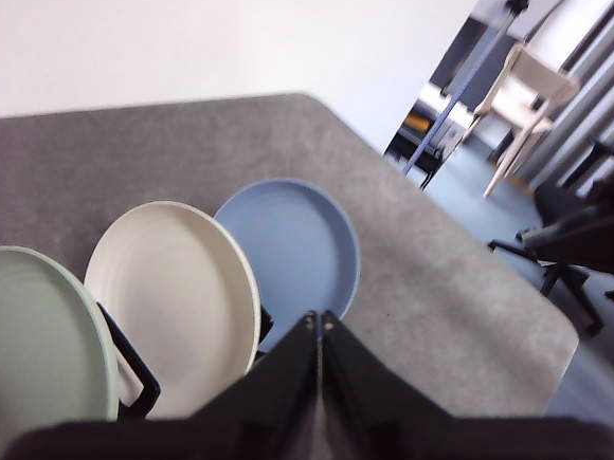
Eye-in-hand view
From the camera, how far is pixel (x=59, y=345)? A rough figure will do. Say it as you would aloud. Fourteen inches.
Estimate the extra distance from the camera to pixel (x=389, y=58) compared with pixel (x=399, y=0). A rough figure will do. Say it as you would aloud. Seven inches.
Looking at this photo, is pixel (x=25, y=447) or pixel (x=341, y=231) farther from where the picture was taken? Pixel (x=341, y=231).
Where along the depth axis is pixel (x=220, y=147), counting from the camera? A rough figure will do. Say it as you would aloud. Thirty-three inches.
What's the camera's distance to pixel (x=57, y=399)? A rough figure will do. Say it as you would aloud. Fourteen inches.
